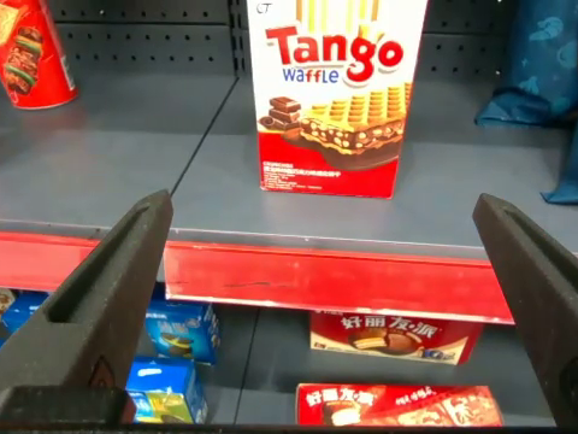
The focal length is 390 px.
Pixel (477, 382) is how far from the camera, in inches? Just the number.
24.4

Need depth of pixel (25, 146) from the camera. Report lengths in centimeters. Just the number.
36.8

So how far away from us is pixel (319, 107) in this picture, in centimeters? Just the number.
27.3

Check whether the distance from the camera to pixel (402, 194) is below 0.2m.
No.

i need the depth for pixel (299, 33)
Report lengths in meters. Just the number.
0.241

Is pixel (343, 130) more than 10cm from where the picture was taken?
Yes.

